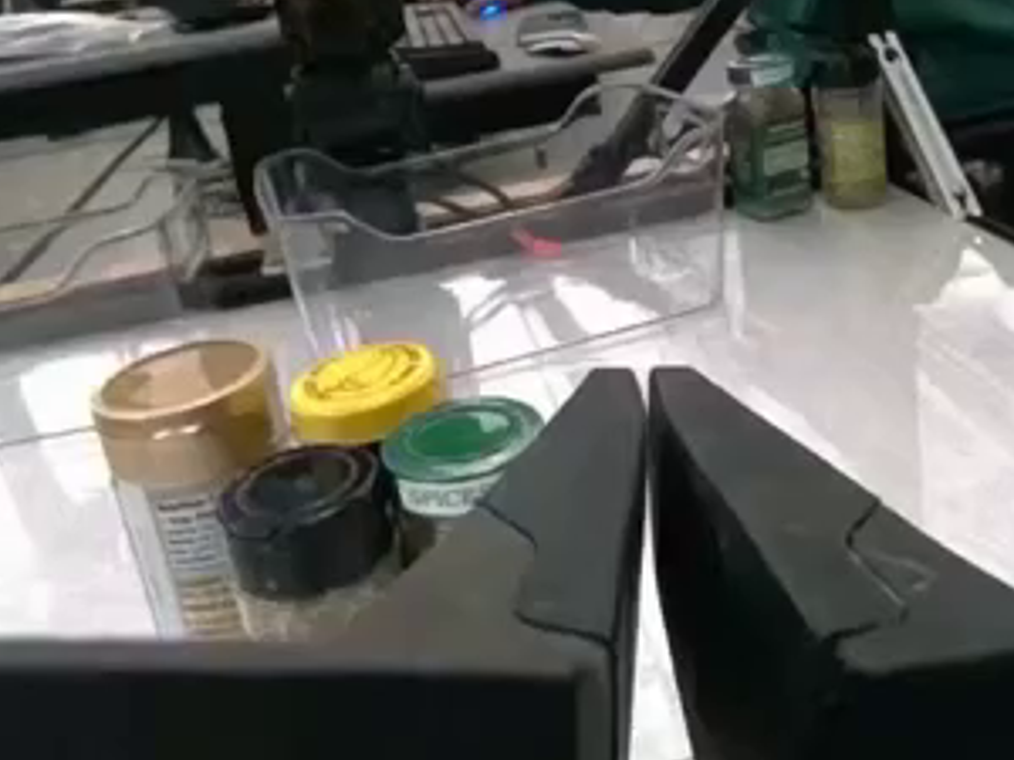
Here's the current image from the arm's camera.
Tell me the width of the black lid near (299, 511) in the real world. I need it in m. around 0.042 m
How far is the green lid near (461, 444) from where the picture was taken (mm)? around 296 mm
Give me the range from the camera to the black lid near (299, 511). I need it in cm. around 28.1 cm
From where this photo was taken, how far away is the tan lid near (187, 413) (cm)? around 33.4 cm
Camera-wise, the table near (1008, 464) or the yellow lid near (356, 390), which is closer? the yellow lid
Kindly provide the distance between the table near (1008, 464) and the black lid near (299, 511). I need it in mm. around 301 mm
